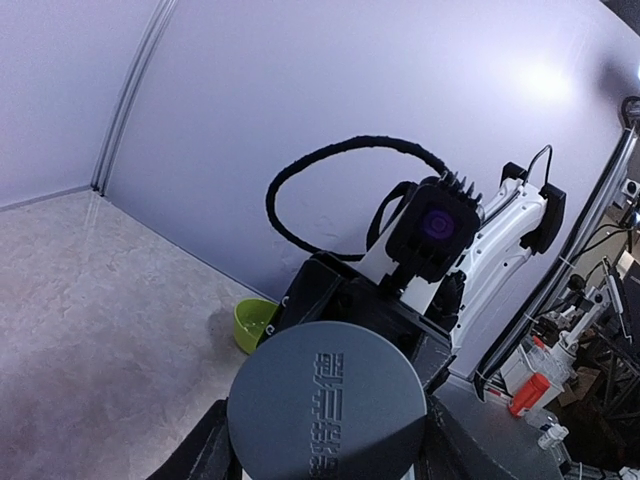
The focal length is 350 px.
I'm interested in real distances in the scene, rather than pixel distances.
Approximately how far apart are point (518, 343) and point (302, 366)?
2.530 feet

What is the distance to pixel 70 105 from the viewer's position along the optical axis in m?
0.534

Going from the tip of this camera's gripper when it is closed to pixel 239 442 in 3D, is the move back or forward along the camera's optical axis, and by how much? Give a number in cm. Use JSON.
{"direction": "back", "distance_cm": 1.9}

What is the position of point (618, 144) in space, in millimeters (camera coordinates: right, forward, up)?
(643, 555, 208)

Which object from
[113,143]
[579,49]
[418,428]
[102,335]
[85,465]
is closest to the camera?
[418,428]

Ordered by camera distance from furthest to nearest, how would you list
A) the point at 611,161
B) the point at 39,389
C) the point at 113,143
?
the point at 113,143, the point at 611,161, the point at 39,389

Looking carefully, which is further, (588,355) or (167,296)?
(588,355)

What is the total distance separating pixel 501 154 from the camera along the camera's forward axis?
2.014 ft

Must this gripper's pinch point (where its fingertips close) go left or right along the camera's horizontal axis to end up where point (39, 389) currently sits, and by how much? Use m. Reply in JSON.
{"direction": "left", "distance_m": 0.299}

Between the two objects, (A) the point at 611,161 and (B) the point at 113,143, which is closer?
(A) the point at 611,161

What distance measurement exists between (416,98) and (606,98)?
436 millimetres

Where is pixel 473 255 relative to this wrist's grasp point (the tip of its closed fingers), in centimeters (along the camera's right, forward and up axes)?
(15.0, 23.5, 3.6)

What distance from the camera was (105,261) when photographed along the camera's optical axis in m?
0.513

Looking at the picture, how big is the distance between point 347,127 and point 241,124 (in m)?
0.213

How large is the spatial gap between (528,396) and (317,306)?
75.6cm

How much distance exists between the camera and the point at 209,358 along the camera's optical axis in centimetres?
45.7

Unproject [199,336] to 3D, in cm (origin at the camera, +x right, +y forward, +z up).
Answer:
(-17.8, 48.5, -14.0)

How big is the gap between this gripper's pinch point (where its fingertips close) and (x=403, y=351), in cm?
10.0

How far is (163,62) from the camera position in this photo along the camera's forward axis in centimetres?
66.1

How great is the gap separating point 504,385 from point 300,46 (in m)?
0.931

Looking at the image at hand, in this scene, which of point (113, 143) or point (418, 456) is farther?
point (113, 143)

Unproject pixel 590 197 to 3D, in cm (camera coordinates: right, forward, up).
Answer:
(57.6, 60.0, 9.2)

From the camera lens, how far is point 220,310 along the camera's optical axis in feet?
1.864

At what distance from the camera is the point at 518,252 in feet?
1.391

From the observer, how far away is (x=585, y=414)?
200.1cm

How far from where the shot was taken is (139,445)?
28.7 cm

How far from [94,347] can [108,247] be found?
0.240 m
